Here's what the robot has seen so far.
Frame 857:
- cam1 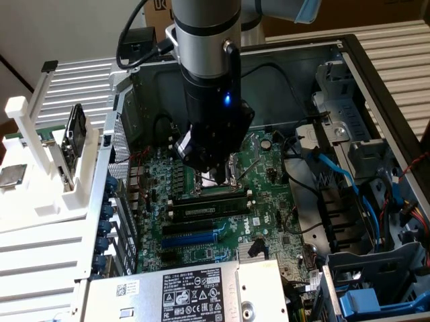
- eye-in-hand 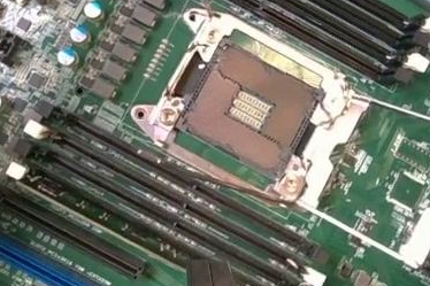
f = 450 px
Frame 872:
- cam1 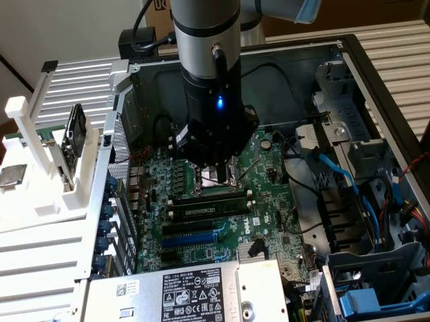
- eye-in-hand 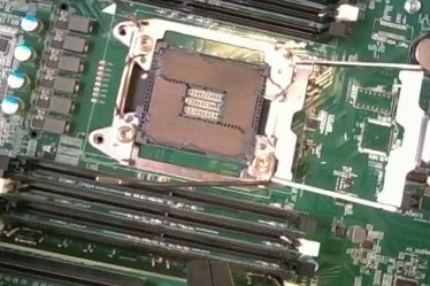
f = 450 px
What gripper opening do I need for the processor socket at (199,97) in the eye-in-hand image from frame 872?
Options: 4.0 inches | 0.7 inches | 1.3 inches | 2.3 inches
2.3 inches
